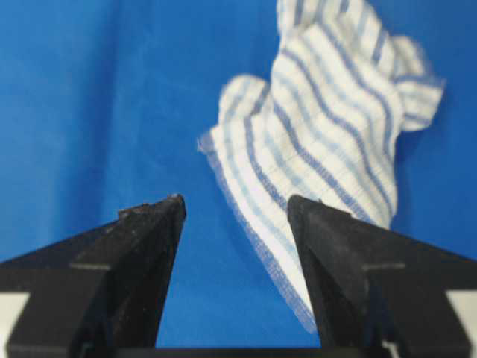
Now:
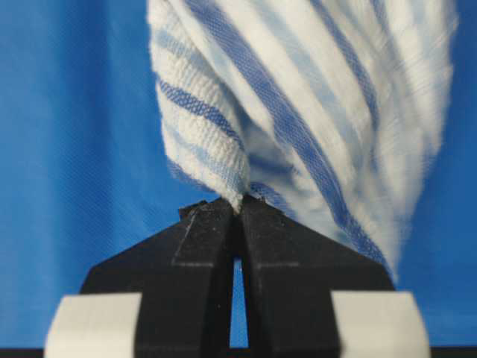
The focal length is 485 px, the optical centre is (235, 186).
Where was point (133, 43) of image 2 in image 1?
[130, 102]
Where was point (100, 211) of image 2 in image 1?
[95, 218]
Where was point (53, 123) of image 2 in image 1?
[67, 154]
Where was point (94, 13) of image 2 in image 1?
[104, 82]
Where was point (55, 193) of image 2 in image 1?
[62, 204]
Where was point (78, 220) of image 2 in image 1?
[77, 225]
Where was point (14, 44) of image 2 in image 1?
[46, 101]
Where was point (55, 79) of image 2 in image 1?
[72, 124]
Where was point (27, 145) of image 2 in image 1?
[46, 169]
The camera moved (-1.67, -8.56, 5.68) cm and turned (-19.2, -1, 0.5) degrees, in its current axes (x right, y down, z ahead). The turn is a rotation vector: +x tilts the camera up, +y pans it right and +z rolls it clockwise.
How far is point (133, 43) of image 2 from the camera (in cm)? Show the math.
Match in image 1: (130, 102)
Lens distortion: small
With the camera's turn undone = (130, 102) rotated by (19.2, 1, -0.5) degrees = (125, -81)
Parallax in y = -81 - 43 = -124 px
Pixels from centre = -81 - 186 = -267 px
Depth = (focal length * move down - pixels from centre * move ahead) / parallax = (485 * (-8.56) - (-267) * 5.68) / (-124) = (-4151.6 - (-1516.56)) / (-124) = -2635.04 / (-124) = 21.3 cm
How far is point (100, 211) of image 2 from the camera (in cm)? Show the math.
Match in image 1: (95, 218)
Lens distortion: small
With the camera's turn undone = (95, 218) rotated by (19.2, 1, -0.5) degrees = (99, 54)
Parallax in y = 54 - 211 = -157 px
Pixels from centre = 54 - 186 = -132 px
Depth = (focal length * move down - pixels from centre * move ahead) / parallax = (485 * (-8.56) - (-132) * 5.68) / (-157) = (-4151.6 - (-749.76)) / (-157) = -3401.84 / (-157) = 21.7 cm
